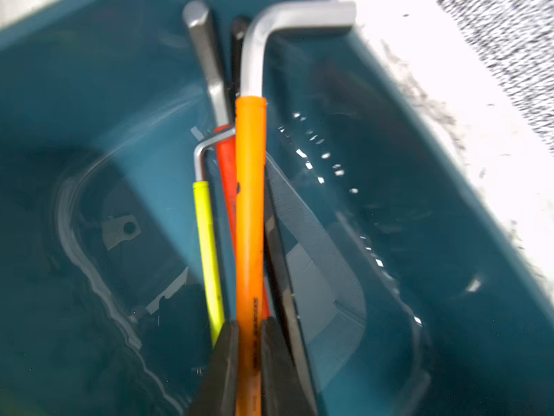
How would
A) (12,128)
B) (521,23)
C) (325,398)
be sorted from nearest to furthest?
(12,128) < (325,398) < (521,23)

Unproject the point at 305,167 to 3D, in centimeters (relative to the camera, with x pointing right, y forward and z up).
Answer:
(1.7, 14.9, 2.4)

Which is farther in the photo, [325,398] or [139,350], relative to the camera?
[325,398]

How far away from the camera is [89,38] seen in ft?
0.242

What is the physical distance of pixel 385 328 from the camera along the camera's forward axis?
0.155 meters

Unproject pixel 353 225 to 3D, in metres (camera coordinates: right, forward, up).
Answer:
(0.047, 0.154, -0.010)

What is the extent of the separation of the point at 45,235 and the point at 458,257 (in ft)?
0.625

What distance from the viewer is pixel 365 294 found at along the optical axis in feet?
0.503

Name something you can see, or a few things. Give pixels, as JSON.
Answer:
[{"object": "orange-sleeved hex key", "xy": [250, 198]}]

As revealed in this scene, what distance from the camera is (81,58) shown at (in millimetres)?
76

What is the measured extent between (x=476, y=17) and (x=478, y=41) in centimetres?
1.6

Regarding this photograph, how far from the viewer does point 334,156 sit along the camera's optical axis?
0.456 feet

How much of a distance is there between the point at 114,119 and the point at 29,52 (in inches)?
1.82

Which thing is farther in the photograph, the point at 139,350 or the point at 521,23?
the point at 521,23

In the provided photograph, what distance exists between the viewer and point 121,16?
76mm

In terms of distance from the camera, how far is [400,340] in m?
0.157

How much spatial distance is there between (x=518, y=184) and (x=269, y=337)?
238mm

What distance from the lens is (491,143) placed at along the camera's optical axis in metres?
0.207
